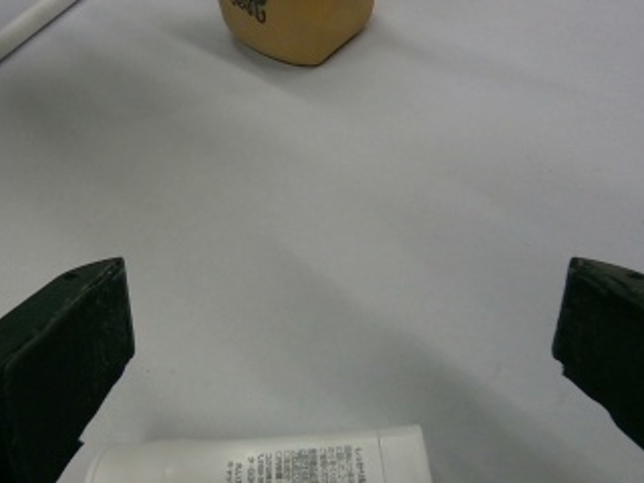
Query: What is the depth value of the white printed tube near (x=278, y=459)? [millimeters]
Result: 112 mm
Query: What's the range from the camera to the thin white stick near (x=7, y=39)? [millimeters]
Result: 265 mm
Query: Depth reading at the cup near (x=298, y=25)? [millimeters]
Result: 206 mm
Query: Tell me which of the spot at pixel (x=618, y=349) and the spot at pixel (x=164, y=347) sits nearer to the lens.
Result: the spot at pixel (x=618, y=349)
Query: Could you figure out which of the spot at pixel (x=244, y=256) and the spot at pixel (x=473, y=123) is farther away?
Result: the spot at pixel (x=473, y=123)
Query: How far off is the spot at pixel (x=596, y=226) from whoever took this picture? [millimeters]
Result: 163 mm
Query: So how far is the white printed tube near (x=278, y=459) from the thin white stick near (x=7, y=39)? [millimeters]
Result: 305 mm
